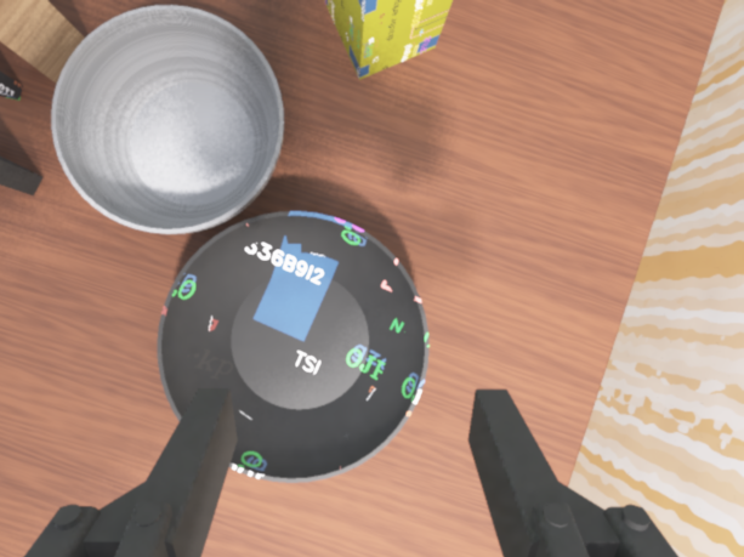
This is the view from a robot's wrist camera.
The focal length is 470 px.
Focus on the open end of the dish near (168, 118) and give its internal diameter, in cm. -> 11.6 centimeters.
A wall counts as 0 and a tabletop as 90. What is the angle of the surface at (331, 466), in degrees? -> 26 degrees.
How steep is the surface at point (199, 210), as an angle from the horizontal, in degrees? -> 47 degrees.
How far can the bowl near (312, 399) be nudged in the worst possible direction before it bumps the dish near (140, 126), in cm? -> 0.5 centimeters.
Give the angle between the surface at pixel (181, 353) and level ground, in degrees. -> 55 degrees.
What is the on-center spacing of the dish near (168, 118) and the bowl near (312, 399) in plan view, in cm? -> 13.7 centimeters.
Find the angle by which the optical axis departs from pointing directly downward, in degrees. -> 4 degrees.
